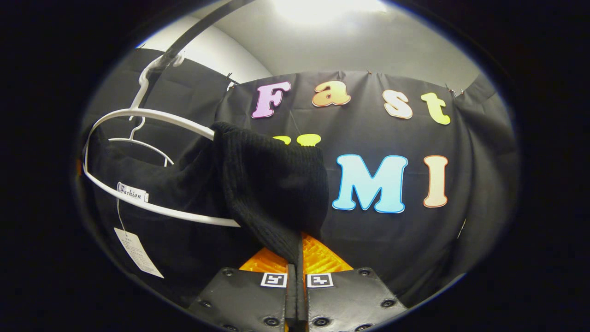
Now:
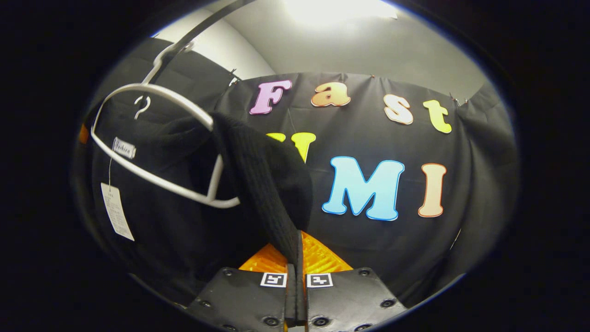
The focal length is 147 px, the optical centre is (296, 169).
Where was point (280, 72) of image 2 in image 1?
[277, 73]
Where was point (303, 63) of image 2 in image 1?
[299, 64]
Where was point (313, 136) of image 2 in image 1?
[318, 137]
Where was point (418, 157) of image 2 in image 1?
[420, 150]
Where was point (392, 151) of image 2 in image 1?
[395, 146]
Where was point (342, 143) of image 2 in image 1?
[346, 141]
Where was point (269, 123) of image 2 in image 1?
[273, 126]
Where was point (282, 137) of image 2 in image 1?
[287, 140]
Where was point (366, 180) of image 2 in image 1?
[372, 175]
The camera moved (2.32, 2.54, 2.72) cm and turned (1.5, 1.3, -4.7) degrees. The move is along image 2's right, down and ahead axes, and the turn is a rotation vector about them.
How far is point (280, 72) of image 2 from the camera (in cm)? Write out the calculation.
Same point in image 1: (277, 73)
Lens distortion: too large to triangulate
Estimated depth ≈ 220.7 cm
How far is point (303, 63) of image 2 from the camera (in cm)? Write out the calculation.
Same point in image 1: (299, 64)
Lens distortion: too large to triangulate
Estimated depth ≈ 186.3 cm
